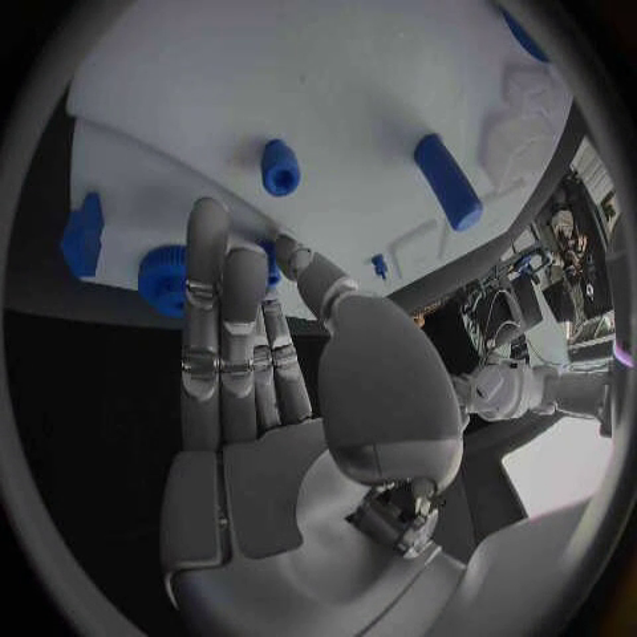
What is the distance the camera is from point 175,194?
0.064 metres

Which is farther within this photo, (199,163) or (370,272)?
(370,272)

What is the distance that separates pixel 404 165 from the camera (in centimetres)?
7.9

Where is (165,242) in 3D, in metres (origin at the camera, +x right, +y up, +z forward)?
(-0.090, 0.037, 0.083)

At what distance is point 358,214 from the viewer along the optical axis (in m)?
0.115

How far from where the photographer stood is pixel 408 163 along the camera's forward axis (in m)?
0.078

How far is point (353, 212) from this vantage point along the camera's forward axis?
0.112 metres

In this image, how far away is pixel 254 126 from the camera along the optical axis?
0.159 ft

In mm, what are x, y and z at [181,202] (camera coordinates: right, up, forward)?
(-66, 46, 68)

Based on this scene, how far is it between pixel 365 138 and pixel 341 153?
0.012 metres

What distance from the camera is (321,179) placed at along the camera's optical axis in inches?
3.21

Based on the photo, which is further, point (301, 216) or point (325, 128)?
point (301, 216)

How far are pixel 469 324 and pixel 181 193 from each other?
2473 millimetres

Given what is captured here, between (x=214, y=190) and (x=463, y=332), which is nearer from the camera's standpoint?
(x=214, y=190)

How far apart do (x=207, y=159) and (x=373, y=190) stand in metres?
0.090

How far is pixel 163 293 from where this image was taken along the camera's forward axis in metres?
0.094
